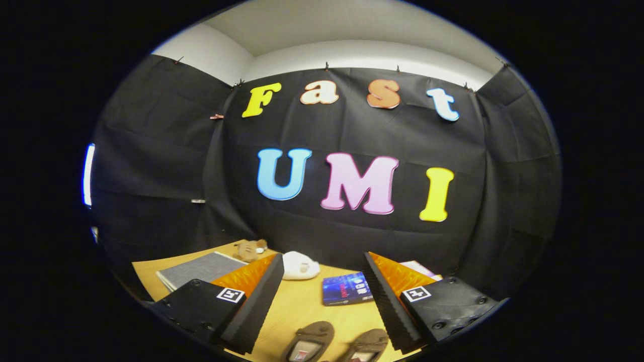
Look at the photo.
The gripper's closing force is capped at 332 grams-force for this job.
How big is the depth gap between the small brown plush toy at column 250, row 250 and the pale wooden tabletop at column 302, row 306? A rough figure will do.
The small brown plush toy at column 250, row 250 is 13in farther back.
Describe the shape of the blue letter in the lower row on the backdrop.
It is a U shape, with two upright sides joined by a curve at the bottom.
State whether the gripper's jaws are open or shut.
Open
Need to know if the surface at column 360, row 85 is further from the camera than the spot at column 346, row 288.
Yes.
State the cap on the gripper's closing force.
332 grams-force
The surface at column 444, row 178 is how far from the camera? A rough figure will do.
The depth is 28in.
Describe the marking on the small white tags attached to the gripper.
Black-and-white square marker pattern
